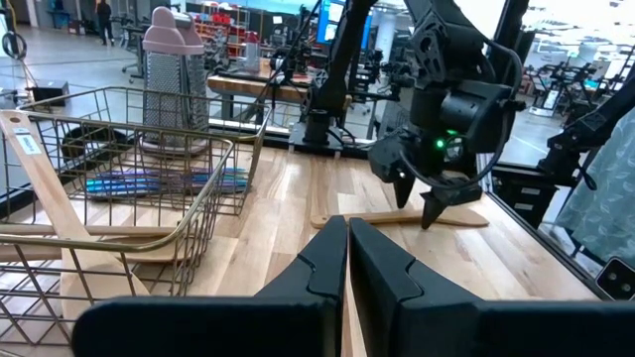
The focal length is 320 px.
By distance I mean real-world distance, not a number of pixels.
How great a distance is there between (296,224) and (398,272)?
0.449 m

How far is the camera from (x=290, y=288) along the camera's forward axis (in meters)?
0.062

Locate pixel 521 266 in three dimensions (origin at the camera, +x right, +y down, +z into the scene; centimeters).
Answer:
(31.2, 13.2, 49.3)

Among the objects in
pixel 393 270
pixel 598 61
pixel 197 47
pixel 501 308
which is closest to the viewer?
pixel 501 308

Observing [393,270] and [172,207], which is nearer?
[393,270]

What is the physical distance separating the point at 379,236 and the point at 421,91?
36.5cm

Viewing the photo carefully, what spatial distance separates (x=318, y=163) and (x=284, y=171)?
0.107m

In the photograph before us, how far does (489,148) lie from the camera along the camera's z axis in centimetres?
37.1

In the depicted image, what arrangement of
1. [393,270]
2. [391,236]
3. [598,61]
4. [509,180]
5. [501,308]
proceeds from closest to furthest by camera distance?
1. [501,308]
2. [393,270]
3. [391,236]
4. [509,180]
5. [598,61]

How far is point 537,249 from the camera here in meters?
0.547

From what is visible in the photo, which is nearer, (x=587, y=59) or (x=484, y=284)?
(x=484, y=284)

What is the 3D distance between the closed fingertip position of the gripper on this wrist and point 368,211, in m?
0.481

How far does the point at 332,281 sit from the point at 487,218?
654 mm

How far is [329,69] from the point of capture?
0.683 meters

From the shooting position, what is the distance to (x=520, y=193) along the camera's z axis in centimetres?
112.7

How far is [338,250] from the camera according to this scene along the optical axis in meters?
0.079

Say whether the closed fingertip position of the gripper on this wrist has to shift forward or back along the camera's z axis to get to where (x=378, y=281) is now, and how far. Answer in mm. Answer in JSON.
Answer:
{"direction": "back", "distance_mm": 40}

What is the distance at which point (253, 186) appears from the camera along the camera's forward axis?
1.998 ft

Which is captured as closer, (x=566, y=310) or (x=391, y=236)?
(x=566, y=310)

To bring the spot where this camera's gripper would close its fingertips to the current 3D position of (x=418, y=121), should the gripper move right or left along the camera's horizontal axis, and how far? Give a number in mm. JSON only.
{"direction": "right", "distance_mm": 120}

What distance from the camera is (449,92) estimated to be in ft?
1.266

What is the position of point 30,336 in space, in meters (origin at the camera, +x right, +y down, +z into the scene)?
(-0.245, 0.132, 0.270)

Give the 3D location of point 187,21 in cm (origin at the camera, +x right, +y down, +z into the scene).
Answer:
(-27.5, -33.2, 66.1)

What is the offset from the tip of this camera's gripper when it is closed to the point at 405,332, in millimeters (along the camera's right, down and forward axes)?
(5, 8, -53)

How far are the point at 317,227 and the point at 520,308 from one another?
48.2 cm

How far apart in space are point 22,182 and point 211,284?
1.127ft

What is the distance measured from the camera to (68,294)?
273 mm
